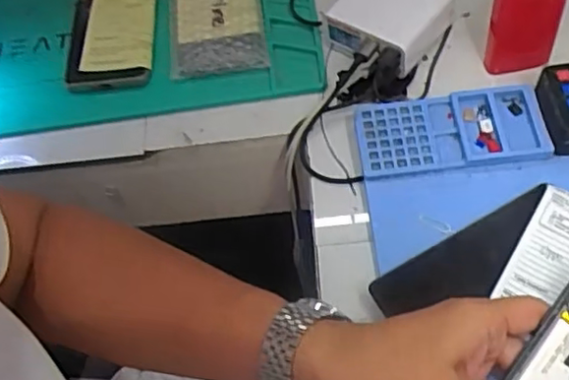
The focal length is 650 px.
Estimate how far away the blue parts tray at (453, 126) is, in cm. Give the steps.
Endpoints: (357, 143), (544, 121)
Actual span: about 15.3 cm
Apparent span = sqrt((544 - 357)^2 + (143 - 121)^2) = 188 px
Distance from the camera = focal length * actual span / apparent span = 650 * 15.3 / 188 = 52.9 cm
